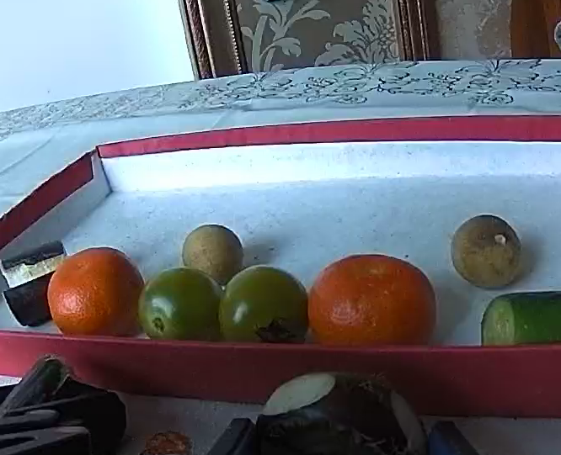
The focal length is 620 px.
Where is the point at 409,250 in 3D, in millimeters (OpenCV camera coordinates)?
(59, 10, 282)

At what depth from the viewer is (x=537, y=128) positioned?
31.7 centimetres

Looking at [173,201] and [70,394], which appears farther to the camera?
[173,201]

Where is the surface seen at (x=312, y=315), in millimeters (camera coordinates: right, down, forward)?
(11, 31, 218)

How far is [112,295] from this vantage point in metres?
0.252

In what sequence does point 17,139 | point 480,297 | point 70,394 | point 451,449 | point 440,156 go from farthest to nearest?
point 17,139, point 440,156, point 480,297, point 70,394, point 451,449

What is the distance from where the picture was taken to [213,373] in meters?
0.202

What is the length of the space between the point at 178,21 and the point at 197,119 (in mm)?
495

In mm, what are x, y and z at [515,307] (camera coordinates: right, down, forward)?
(72, 24, 181)

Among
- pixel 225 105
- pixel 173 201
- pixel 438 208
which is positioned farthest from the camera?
pixel 225 105

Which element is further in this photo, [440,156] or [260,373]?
[440,156]

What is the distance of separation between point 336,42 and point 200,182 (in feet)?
2.319

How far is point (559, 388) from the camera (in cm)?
16.8

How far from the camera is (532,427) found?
177 millimetres

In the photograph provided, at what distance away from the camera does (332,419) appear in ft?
0.427

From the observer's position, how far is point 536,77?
511 mm

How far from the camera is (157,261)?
32.3cm

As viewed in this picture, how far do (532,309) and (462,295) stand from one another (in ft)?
0.217

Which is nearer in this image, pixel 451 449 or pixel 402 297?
pixel 451 449

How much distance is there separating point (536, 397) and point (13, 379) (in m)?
0.210

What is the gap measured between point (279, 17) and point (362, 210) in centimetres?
73.3

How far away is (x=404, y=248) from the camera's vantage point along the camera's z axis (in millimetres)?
283

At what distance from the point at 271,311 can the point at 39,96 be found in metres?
0.873
